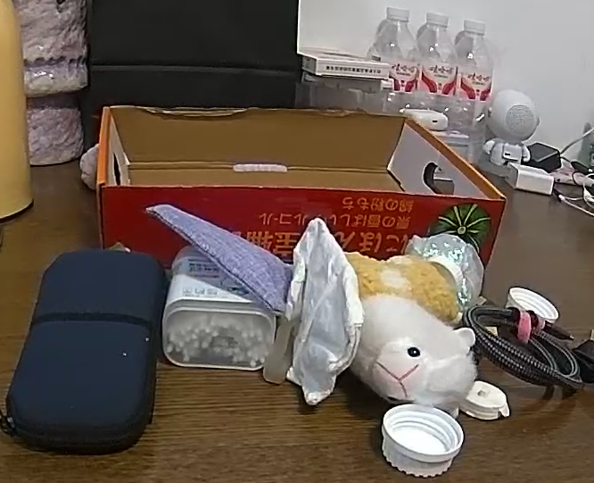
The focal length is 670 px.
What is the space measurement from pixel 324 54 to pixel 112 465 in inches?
26.22

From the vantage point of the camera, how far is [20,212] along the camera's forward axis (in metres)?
0.613

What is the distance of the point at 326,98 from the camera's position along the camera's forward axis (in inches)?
32.67

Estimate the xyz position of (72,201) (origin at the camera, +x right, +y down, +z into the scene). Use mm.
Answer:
(-226, -46, 651)

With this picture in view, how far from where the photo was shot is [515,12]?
97.1cm

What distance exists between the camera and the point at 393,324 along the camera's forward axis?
1.120ft

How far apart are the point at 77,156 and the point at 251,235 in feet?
1.354

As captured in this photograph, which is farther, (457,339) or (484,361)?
(484,361)

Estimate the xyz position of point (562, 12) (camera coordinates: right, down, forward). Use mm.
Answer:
(441, -390, 985)

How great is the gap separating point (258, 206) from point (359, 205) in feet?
0.257

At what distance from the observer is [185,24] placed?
77.8 centimetres

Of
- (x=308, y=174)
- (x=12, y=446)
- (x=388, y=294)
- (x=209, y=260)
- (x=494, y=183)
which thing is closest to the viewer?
(x=12, y=446)

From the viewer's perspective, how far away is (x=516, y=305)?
461 mm

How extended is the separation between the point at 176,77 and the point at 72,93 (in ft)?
0.426

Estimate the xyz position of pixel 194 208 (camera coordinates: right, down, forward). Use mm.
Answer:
(-73, -24, 478)

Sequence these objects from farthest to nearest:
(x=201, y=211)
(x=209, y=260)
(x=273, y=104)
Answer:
(x=273, y=104), (x=201, y=211), (x=209, y=260)

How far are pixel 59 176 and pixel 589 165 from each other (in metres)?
0.834

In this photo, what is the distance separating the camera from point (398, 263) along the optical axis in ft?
1.332

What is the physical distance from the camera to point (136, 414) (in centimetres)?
29.0

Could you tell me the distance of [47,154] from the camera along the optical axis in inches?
31.01

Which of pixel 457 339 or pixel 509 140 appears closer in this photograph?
pixel 457 339

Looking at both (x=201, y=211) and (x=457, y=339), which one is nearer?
(x=457, y=339)

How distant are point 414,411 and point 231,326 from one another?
11.2cm
